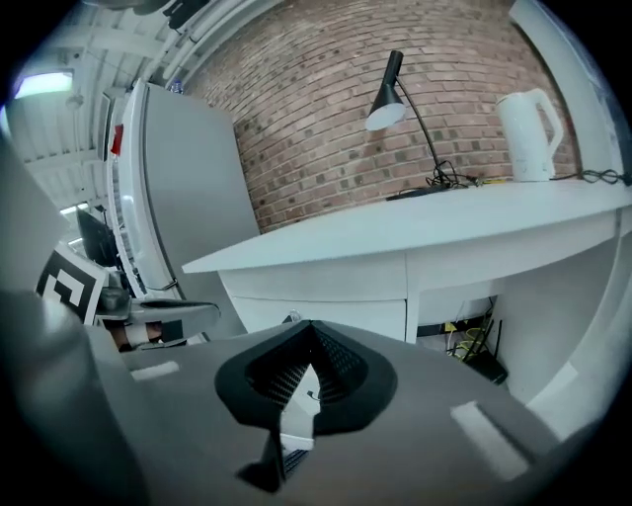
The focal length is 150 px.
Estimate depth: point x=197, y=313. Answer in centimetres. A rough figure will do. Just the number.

12

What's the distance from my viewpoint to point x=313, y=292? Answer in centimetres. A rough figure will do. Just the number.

18

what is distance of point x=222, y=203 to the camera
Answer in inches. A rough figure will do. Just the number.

23

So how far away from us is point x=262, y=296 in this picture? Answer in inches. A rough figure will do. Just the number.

9

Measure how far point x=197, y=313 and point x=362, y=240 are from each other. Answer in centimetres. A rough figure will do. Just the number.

17

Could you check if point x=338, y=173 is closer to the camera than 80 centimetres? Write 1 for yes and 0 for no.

1

